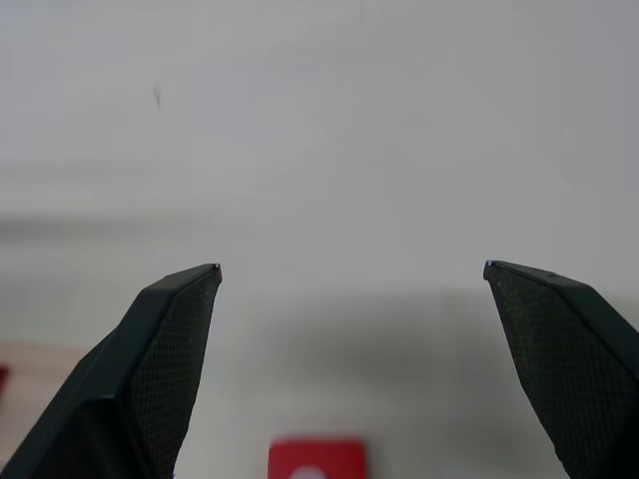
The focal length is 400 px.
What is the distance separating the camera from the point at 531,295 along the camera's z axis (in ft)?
0.267

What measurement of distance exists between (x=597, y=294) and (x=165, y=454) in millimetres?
83

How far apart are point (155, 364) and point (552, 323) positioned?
0.072 meters

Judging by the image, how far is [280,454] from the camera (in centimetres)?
12.2

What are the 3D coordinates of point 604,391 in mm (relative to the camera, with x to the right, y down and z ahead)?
(47, 24, 63)

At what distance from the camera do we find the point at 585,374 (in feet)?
0.221

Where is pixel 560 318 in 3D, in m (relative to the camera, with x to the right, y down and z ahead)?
(0.046, 0.014, 0.072)

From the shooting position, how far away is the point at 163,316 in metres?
0.068

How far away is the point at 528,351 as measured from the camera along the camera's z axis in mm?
83

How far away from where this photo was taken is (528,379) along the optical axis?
8.4 centimetres

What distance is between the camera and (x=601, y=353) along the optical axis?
64 mm

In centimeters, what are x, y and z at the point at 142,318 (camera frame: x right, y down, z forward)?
(-3.0, 1.3, 6.8)

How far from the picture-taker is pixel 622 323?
65 mm

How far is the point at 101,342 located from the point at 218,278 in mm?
38

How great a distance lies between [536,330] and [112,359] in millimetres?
79

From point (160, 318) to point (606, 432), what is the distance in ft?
0.248

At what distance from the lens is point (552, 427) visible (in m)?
0.075
